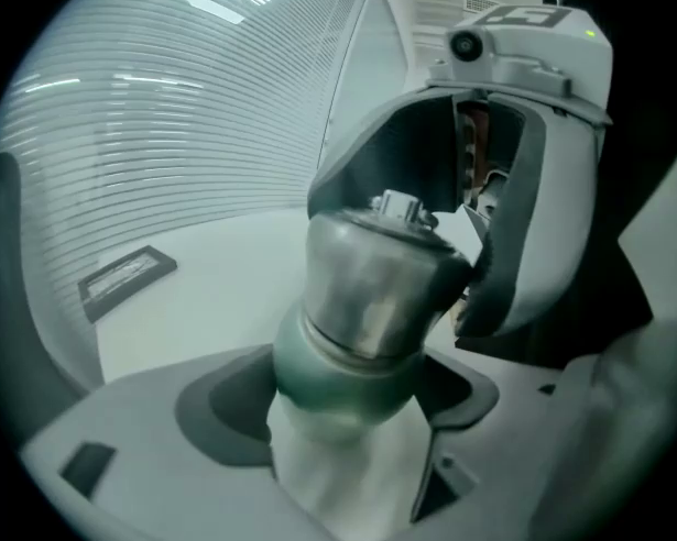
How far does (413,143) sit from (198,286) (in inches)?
11.00

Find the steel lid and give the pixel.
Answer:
(375, 277)

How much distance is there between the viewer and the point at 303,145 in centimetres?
57.8

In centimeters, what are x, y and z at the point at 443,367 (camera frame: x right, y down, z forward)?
(5.7, 5.4, 7.5)

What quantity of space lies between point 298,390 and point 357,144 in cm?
12.9

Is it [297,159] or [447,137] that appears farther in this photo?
[297,159]

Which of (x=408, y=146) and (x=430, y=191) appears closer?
(x=408, y=146)

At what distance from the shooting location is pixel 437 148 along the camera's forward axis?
2.85 inches

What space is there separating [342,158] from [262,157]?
580 millimetres

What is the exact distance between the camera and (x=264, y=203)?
56.9cm

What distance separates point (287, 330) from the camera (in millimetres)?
87

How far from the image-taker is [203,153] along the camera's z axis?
30.1 centimetres

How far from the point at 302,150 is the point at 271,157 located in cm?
16.5

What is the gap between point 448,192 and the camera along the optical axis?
0.319ft

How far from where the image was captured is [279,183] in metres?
0.58

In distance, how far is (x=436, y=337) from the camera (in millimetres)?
213

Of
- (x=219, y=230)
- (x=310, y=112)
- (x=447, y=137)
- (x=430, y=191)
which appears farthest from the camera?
(x=310, y=112)

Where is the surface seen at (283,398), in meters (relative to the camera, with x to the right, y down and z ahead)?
(-0.038, 0.088, 0.095)
